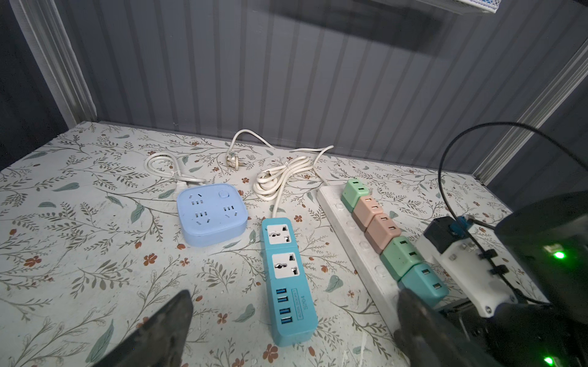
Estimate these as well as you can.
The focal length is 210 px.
[request] Would a small leftward step of the gripper, as seen by the wrist camera, shrink its side-to-side gap to the white power strip located at column 349, row 241?
[reply] No.
[request] From the camera's view, to catch the white power strip located at column 349, row 241 before it topples sideways into the blue socket block located at column 212, row 216, put the support on its right or left side?
[reply] Left.
[request] Suppose the photo is turned upside down. Does the blue socket block located at column 212, row 216 end up nearer the bottom than the teal power strip located at column 288, row 286?
[reply] Yes.
